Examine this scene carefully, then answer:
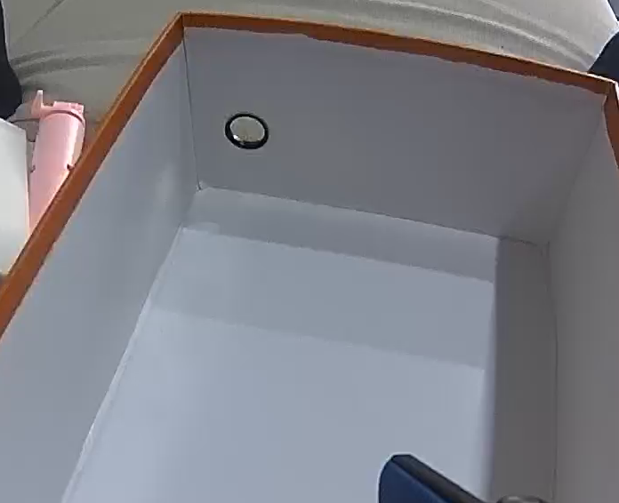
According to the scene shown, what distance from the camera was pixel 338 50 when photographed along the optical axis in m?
0.323

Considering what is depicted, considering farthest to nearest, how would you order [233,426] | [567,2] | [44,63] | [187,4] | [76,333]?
[567,2], [187,4], [44,63], [233,426], [76,333]

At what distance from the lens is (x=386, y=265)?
0.365 metres

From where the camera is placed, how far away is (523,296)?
354 millimetres

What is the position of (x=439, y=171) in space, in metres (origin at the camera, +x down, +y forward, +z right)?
(-0.044, 0.359, 0.071)

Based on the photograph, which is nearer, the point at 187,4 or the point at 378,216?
the point at 378,216

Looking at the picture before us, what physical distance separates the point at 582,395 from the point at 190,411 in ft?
0.588

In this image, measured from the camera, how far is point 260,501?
266 millimetres

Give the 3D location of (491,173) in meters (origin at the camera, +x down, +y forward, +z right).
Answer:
(-0.042, 0.352, 0.099)

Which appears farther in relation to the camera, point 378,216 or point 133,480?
point 378,216

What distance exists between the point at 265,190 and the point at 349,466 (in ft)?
0.584

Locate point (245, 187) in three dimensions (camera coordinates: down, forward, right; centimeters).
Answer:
(-3.8, 39.7, -3.8)

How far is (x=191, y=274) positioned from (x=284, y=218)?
0.066m

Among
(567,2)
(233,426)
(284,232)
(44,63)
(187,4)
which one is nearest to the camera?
(233,426)

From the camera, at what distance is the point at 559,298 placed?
0.343 m

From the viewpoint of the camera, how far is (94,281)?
26.4cm

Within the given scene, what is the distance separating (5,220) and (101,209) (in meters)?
0.081

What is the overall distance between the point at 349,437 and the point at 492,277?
12.9cm

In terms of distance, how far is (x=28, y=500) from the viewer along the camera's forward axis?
22.6 cm

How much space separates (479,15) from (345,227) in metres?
0.343

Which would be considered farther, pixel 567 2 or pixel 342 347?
pixel 567 2

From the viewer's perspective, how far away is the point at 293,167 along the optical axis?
1.243 ft

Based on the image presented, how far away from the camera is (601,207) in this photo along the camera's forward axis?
0.984 feet
